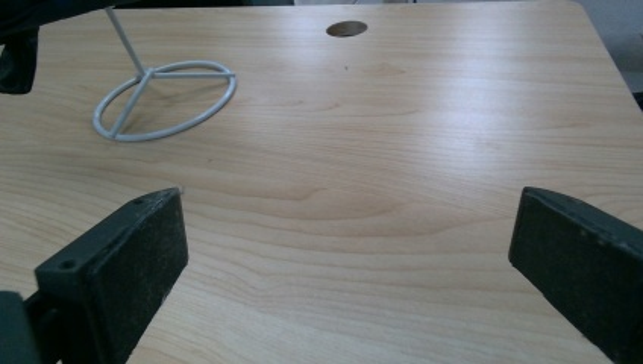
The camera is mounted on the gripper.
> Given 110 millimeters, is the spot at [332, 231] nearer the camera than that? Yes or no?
no
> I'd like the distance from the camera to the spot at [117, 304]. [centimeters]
I'd estimate 6.3 centimeters.
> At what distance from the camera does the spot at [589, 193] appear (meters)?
About 0.187 meters from the camera.
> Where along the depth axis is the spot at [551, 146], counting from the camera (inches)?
The spot at [551, 146] sits about 8.5 inches away.
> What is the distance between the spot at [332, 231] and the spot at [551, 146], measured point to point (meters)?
The distance is about 0.156 meters.
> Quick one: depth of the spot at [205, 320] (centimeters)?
Somewhere near 16.1 centimeters.
